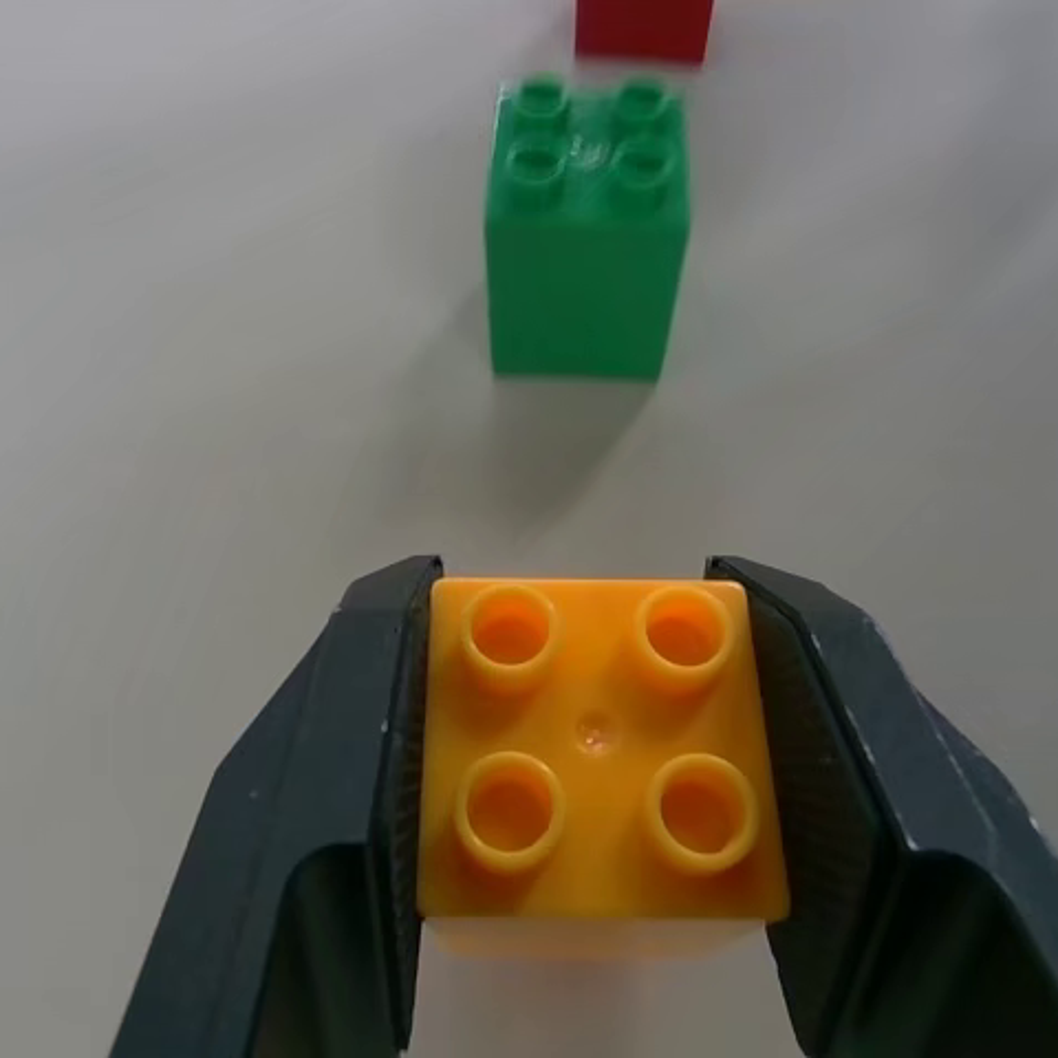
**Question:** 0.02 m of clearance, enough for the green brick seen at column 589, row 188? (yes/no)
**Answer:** no

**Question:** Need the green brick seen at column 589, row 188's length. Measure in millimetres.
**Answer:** around 46 mm

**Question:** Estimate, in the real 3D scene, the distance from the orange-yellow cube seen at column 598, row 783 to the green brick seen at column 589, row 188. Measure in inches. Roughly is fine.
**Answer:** around 4 in

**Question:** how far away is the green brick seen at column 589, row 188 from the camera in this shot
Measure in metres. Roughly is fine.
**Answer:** around 0.13 m

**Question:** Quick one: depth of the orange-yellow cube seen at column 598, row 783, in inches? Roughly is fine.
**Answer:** around 3 in

